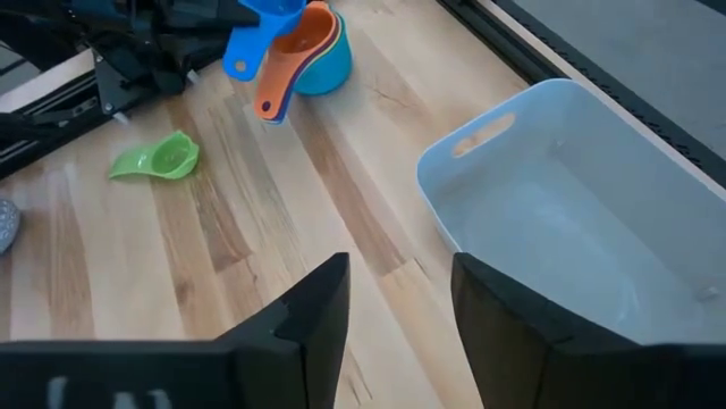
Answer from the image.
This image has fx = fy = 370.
Q: Give the along-axis distance from the fingertip plane to the translucent white basket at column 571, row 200.
A: 191 mm
Q: Lateral shift needed to align the end effector with the translucent white basket?
A: 159 mm to the right
